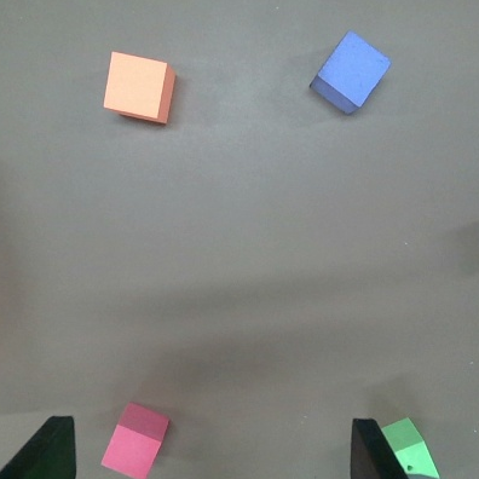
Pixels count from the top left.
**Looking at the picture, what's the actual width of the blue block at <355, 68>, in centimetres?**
5.6 cm

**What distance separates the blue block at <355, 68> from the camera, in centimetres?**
49.8 cm

